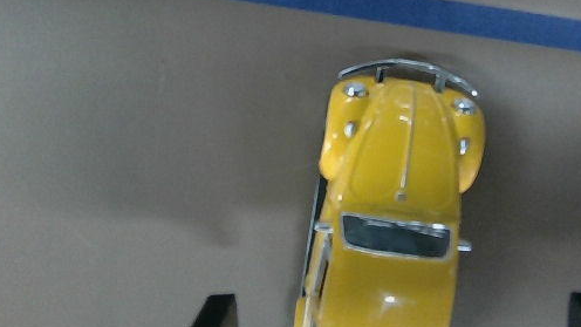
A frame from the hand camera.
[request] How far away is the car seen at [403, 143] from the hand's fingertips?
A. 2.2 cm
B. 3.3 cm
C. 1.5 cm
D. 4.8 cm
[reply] D.
